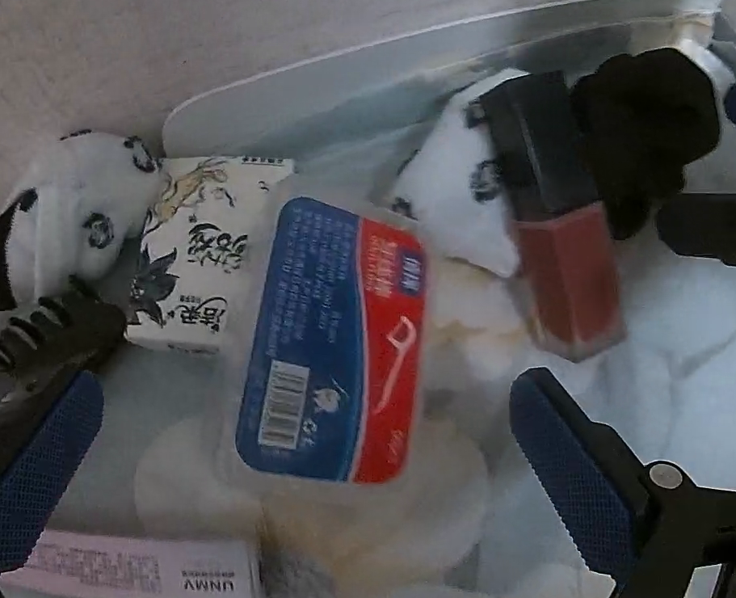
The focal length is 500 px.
Question: need distance the surface at x=634, y=507 to the surface at x=171, y=297
A: 0.159 m
B: 0.098 m
Answer: A

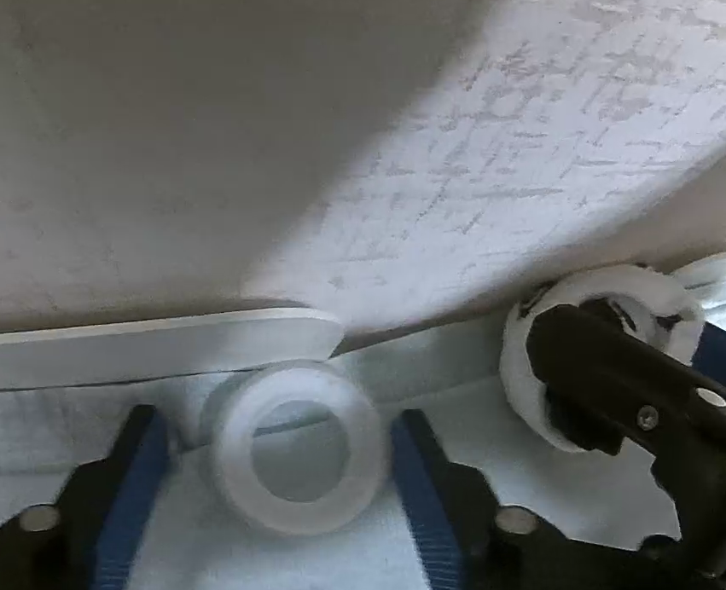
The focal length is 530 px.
Question: need distance the surface at x=611, y=291 to the surface at x=641, y=289
Answer in meters.
Answer: 0.012 m

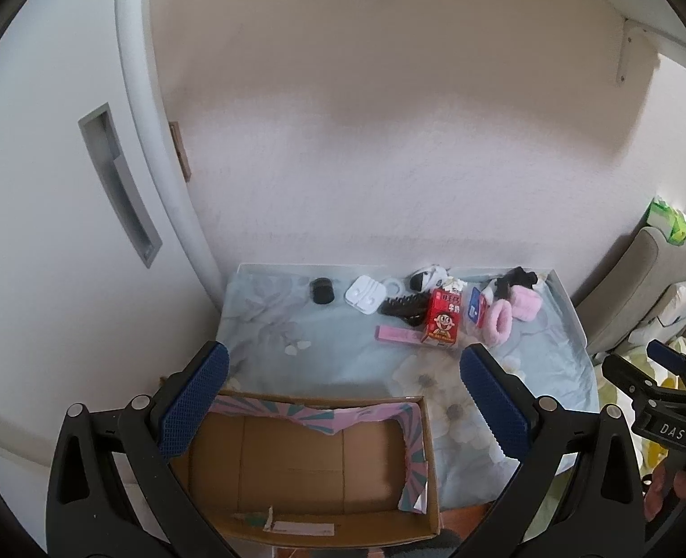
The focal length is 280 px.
Question: need distance the surface at x=502, y=348 to the surface at x=530, y=348
A: 0.081 m
B: 0.174 m
Answer: A

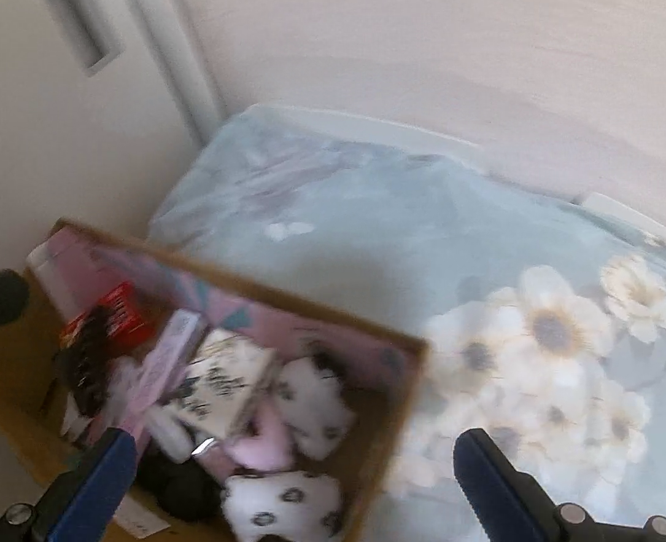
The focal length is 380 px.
Question: need distance the surface at x=75, y=82 to the surface at x=180, y=261
A: 0.121 m
B: 0.063 m
C: 0.445 m
D: 0.232 m
Answer: D

